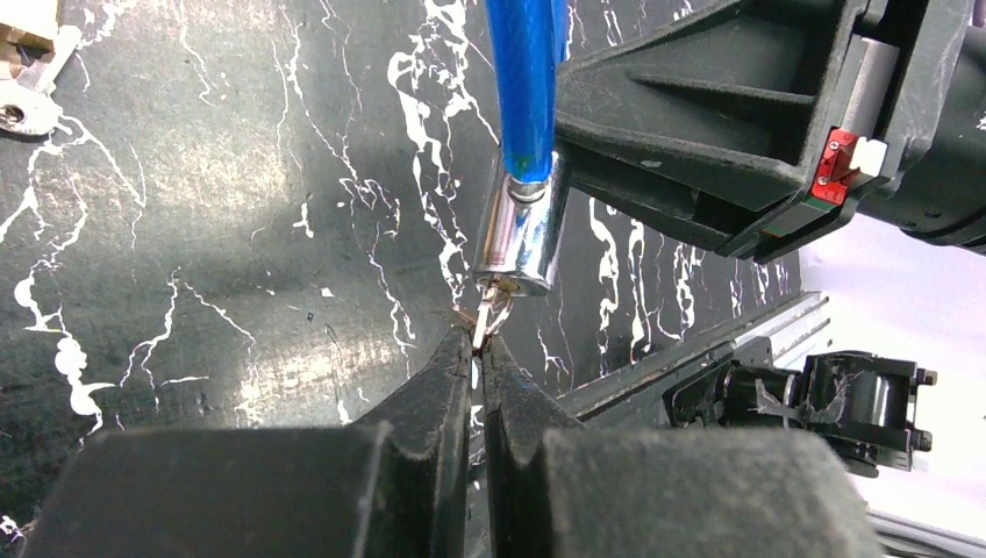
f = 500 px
Input: Which half of the picture would contain the small key at column 29, row 109, left or right, after a flip that keeps the top and bottom edges where they are?
A) left
B) right
Output: B
Input: A cursor meant for the small key at column 29, row 109 was placed on the chrome cylinder at column 522, row 221 by mistake. Which direction, as seen in this photo, corrects it: left or right?
A) right
B) left
Output: B
